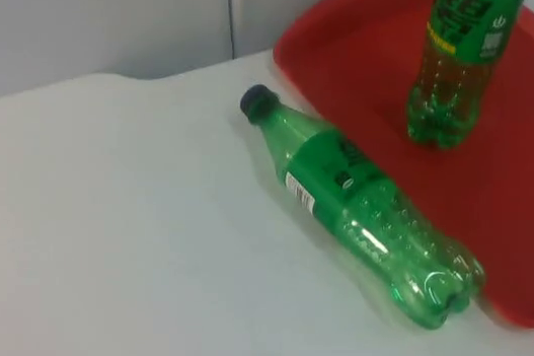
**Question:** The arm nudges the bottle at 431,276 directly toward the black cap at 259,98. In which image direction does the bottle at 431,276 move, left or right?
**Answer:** Left

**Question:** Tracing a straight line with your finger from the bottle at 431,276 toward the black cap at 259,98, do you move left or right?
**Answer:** Left

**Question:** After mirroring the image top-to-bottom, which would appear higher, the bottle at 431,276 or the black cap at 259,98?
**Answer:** The bottle

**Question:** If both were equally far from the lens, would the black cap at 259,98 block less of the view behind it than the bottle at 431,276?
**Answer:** Yes

